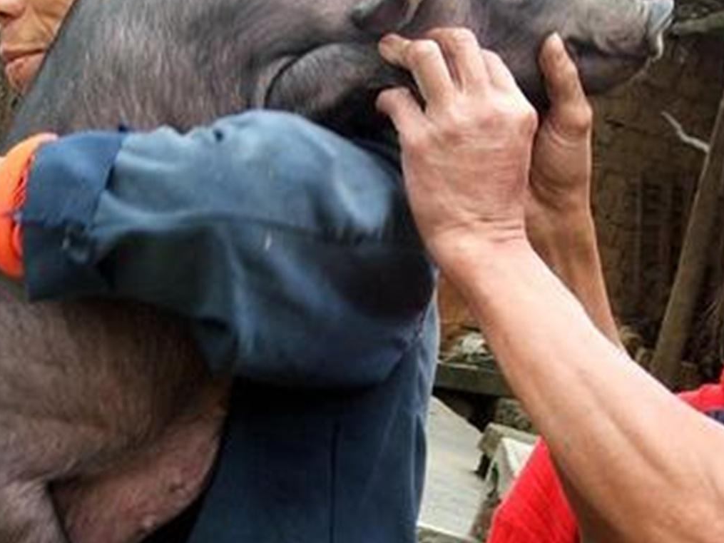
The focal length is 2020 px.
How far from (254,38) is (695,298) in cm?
1016

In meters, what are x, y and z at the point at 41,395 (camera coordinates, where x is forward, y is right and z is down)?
(1.83, -0.29, 0.11)

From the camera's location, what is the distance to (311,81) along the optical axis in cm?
192

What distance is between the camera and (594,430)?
1.89 meters

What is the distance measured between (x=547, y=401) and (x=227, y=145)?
0.42 meters

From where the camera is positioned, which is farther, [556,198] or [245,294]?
[556,198]

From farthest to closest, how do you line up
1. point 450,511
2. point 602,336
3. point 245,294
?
point 450,511, point 602,336, point 245,294

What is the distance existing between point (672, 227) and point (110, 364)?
472 inches

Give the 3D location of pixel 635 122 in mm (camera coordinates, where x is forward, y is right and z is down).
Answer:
(13388, 1820, -995)

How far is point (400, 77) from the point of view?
192 cm

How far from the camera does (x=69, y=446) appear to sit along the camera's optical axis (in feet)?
6.08

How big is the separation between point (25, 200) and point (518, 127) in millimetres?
463

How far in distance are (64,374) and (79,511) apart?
0.13 m

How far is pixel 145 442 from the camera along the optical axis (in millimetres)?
1865

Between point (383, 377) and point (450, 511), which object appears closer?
point (383, 377)

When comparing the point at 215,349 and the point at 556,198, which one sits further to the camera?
the point at 556,198

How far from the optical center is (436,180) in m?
1.84

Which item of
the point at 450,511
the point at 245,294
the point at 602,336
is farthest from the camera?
the point at 450,511

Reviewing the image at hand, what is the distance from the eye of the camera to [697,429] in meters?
1.89

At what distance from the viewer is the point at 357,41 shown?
1.95 metres

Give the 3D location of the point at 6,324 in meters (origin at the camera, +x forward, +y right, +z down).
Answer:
(1.84, -0.32, 0.05)

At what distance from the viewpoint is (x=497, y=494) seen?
6.22 meters

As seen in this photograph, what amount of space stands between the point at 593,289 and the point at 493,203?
2.23ft
